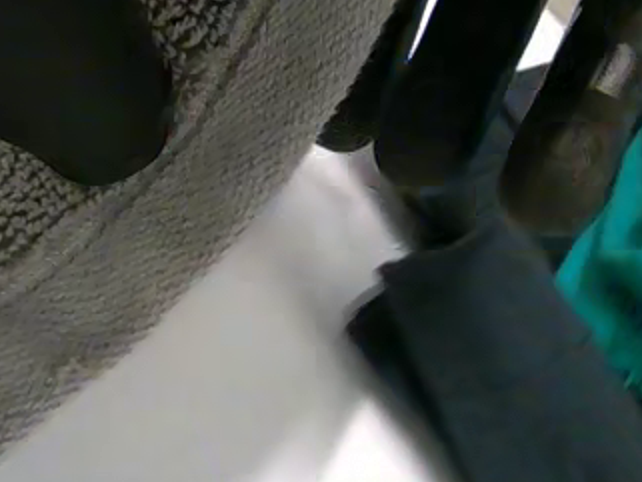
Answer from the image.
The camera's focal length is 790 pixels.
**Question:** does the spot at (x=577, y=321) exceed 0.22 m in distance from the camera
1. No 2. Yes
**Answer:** 1. No

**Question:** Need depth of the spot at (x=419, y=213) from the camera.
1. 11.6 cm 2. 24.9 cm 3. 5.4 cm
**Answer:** 2. 24.9 cm

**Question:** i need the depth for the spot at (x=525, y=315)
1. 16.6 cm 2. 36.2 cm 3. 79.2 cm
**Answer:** 1. 16.6 cm

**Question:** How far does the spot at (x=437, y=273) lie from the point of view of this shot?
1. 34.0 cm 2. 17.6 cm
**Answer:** 2. 17.6 cm

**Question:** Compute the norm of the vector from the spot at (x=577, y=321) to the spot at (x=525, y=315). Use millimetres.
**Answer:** 12 mm.

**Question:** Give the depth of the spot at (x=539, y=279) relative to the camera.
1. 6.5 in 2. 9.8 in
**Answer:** 1. 6.5 in

